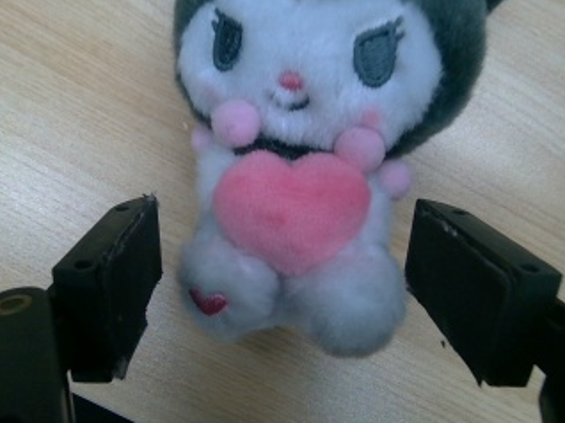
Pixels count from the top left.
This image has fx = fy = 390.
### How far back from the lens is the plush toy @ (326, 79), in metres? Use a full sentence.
The plush toy @ (326, 79) is at a depth of 0.077 metres.

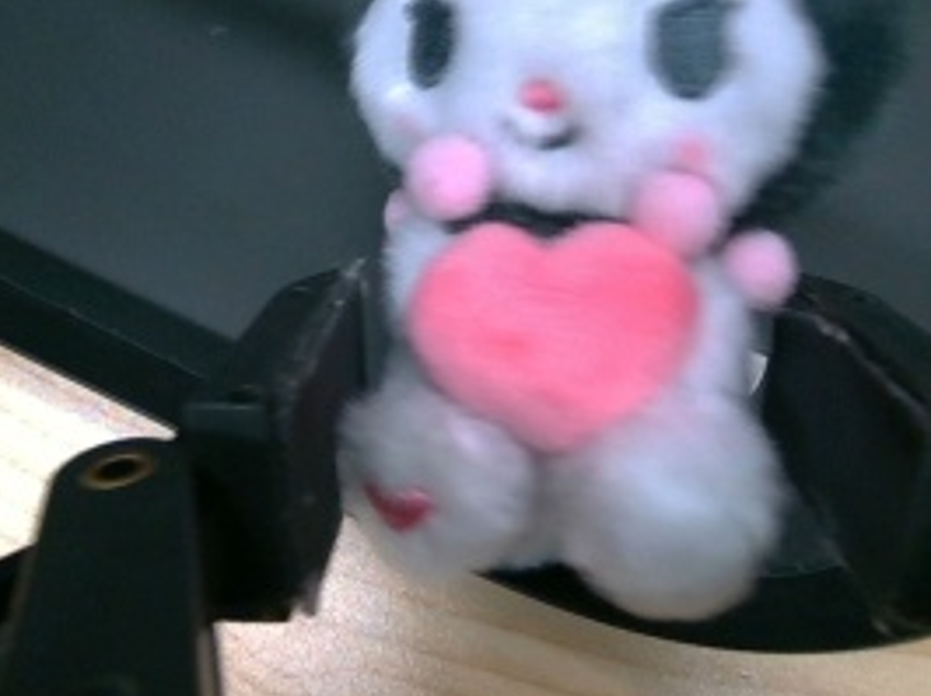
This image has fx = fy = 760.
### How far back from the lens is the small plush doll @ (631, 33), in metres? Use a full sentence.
The small plush doll @ (631, 33) is at a depth of 0.085 metres.

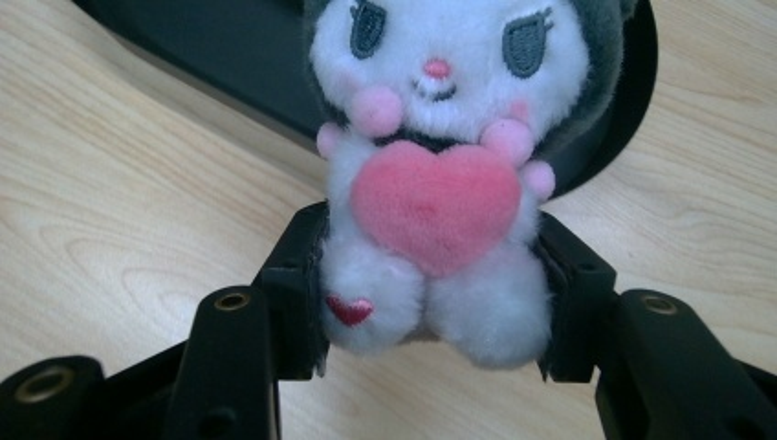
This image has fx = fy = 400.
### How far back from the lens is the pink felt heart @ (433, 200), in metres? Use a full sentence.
The pink felt heart @ (433, 200) is at a depth of 0.061 metres.

